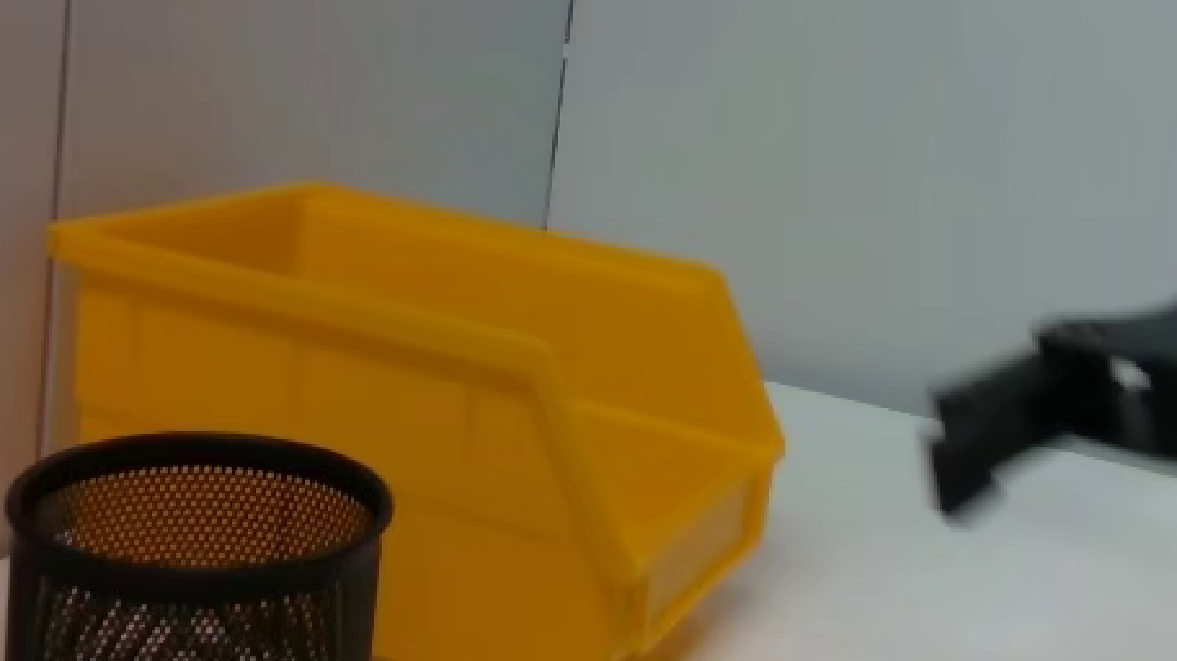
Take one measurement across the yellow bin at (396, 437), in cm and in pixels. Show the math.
True size ≈ 24.0 cm
Opposite edges: (68, 368), (765, 517)
Size in the image = √((765 − 68)² + (517 − 368)²) = 713 px
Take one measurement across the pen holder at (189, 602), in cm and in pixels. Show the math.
True size ≈ 7.5 cm
Opposite edges: (6, 614), (375, 614)
Size in the image = 375 − 6 = 369 px
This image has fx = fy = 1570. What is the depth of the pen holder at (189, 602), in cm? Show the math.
Depth = focal length × true size / size in the image = 1570 × 7.5 / 369 = 31.9 cm
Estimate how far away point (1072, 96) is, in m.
0.829
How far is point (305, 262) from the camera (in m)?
0.624
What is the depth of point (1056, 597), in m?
0.623
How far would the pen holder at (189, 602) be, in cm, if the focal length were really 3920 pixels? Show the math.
Depth = focal length × true size / size in the image = 3920 × 7.5 / 369 = 79.7 cm
